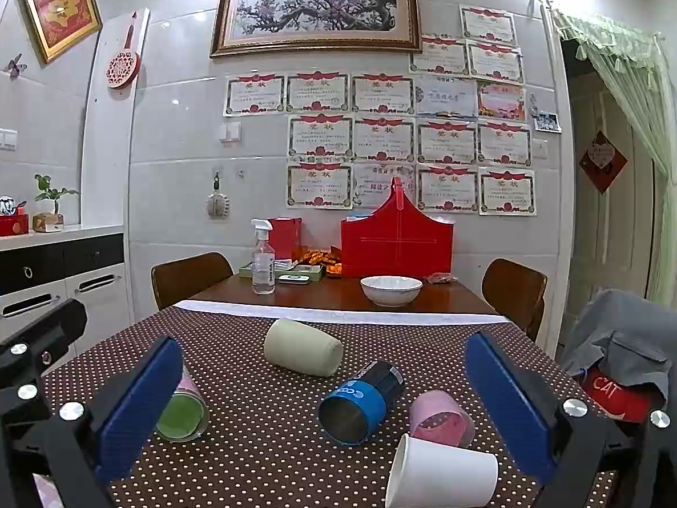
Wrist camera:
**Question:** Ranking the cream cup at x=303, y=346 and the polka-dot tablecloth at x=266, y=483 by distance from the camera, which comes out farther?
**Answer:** The cream cup lies farther out.

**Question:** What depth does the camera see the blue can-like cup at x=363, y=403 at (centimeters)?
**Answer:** Maybe 34.9 centimeters.

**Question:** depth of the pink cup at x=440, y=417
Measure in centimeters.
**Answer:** 32.3 centimeters.

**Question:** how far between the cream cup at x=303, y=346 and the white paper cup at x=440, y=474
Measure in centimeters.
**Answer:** Just about 30.7 centimeters.

